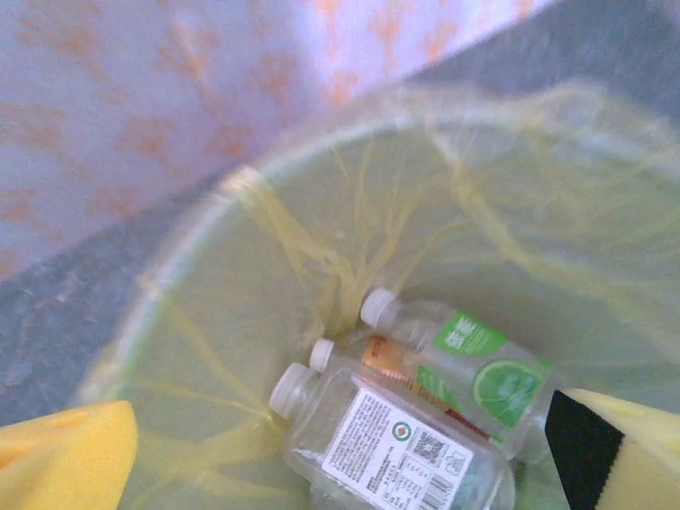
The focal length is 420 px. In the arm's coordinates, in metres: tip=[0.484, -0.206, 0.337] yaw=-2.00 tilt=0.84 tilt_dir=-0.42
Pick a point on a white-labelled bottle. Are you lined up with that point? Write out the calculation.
White-labelled bottle: at (397, 446)
Spot straight below the gripper: (348, 420)
Gap right in the image ≈ 0.033 m
Gap up in the image ≈ -0.018 m
Image right, in the arm's axes = (cos(yaw), sin(yaw)) = (cos(-2.00), sin(-2.00)) = (-0.416, -0.909)
Image up, in the arm's axes = (-sin(yaw), cos(yaw)) = (0.909, -0.416)
Move = gap right × image right + gap up × image up = 0.033 × (-0.416, -0.909) + (-0.018) × (0.909, -0.416) = (-0.030, -0.023) m
Goal = tip + move = (0.484, -0.206) + (-0.030, -0.023) = (0.454, -0.229) m
Length of the move = √((-0.030)² + (-0.023)²) = 0.038 m
Lined up (within 0.02 m)? 0.038 ≥ 0.02, so no
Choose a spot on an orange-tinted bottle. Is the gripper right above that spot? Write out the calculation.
Orange-tinted bottle: at (385, 359)
Spot straight below the gripper: (348, 420)
Gap right in the image ≈ 0.031 m
Gap up in the image ≈ 0.046 m
Image right, in the arm's axes = (cos(yaw), sin(yaw)) = (cos(-2.00), sin(-2.00)) = (-0.416, -0.909)
Image up, in the arm's axes = (-sin(yaw), cos(yaw)) = (0.909, -0.416)
Move = gap right × image right + gap up × image up = 0.031 × (-0.416, -0.909) + 0.046 × (0.909, -0.416) = (0.029, -0.047) m
Goal = tip + move = (0.484, -0.206) + (0.029, -0.047) = (0.513, -0.253) m
Length of the move = √(0.029² + (-0.047)²) = 0.055 m
Lined up (within 0.02 m)? 0.055 ≥ 0.02, so no
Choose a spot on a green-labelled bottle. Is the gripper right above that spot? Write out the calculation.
Green-labelled bottle: at (473, 360)
Spot straight below the gripper: (348, 420)
Gap right in the image ≈ 0.085 m
Gap up in the image ≈ 0.037 m
Image right, in the arm's axes = (cos(yaw), sin(yaw)) = (cos(-2.00), sin(-2.00)) = (-0.416, -0.909)
Image up, in the arm's axes = (-sin(yaw), cos(yaw)) = (0.909, -0.416)
Move = gap right × image right + gap up × image up = 0.085 × (-0.416, -0.909) + 0.037 × (0.909, -0.416) = (-0.002, -0.093) m
Goal = tip + move = (0.484, -0.206) + (-0.002, -0.093) = (0.482, -0.299) m
Length of the move = √((-0.002)² + (-0.093)²) = 0.093 m
Lined up (within 0.02 m)? 0.093 ≥ 0.02, so no
